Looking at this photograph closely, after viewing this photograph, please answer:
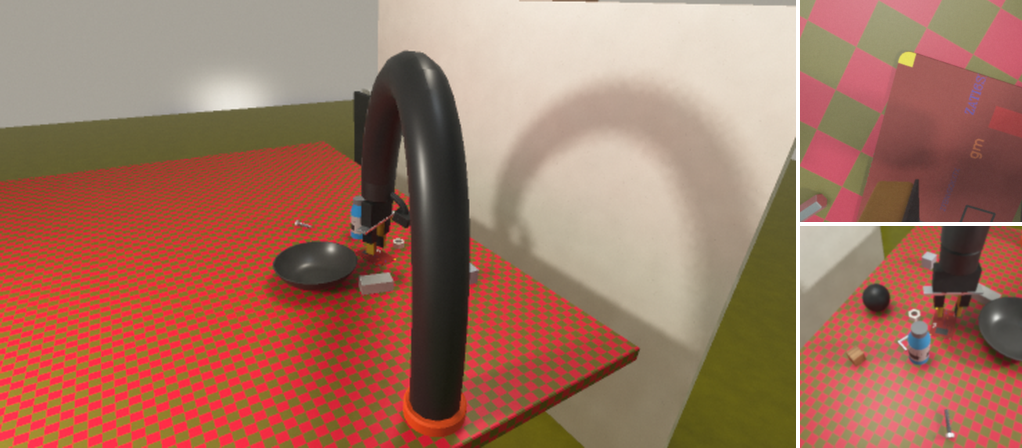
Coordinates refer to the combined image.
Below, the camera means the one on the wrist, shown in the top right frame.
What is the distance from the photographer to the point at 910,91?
0.379 ft

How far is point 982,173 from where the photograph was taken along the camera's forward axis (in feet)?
0.400

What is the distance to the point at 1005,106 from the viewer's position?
0.366 ft

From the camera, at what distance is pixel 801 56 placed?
0.390 feet

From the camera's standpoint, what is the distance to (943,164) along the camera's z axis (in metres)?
0.123

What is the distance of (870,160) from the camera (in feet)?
0.422

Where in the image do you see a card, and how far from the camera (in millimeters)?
(960, 155), 121 millimeters

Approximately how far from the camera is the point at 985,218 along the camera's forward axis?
0.128 metres
